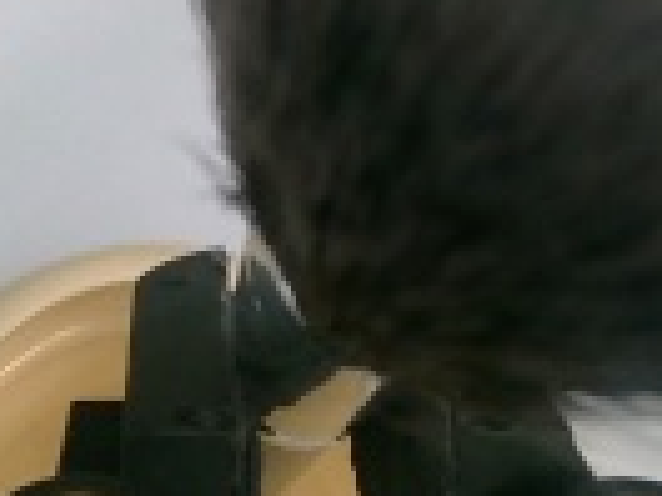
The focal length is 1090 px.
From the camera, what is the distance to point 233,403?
8.5cm

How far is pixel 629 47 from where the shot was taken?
2.33 inches

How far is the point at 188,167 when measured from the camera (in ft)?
1.06

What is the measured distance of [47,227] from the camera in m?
0.31

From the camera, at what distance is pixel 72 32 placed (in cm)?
34.0
